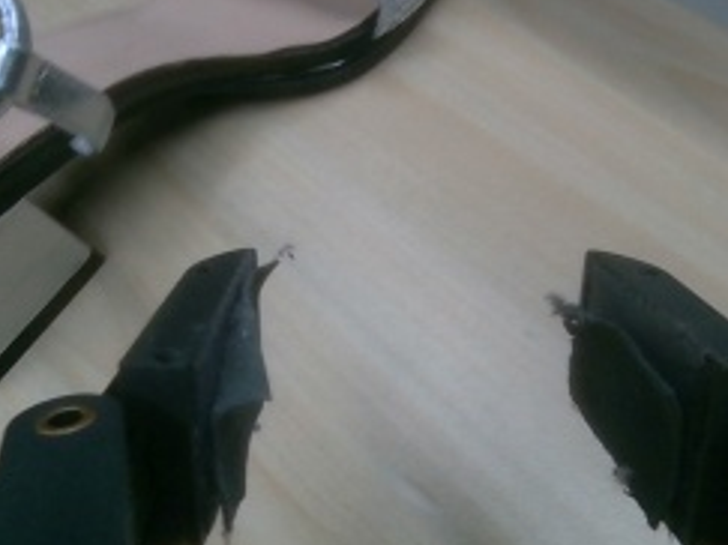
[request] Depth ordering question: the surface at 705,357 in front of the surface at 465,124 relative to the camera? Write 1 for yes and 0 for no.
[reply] 1
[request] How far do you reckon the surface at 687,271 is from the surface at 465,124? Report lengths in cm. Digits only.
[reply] 7.9
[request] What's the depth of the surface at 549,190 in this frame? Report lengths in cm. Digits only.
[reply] 19.1
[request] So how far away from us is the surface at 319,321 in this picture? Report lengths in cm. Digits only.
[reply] 17.4
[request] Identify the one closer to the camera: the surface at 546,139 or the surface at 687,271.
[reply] surface at 687,271
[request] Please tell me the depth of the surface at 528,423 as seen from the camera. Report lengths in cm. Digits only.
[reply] 15.6
